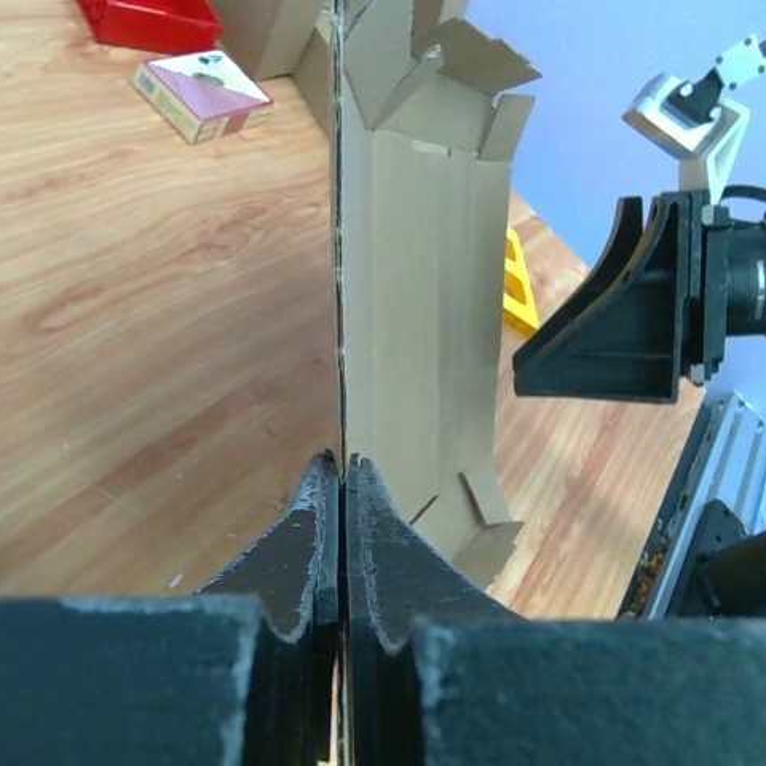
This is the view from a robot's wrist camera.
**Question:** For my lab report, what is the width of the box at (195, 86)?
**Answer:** 7.1 centimeters.

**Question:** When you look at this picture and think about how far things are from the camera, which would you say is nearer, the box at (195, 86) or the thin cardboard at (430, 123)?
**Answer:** The thin cardboard.

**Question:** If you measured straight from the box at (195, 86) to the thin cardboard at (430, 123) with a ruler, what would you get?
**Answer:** 28.2 centimeters.

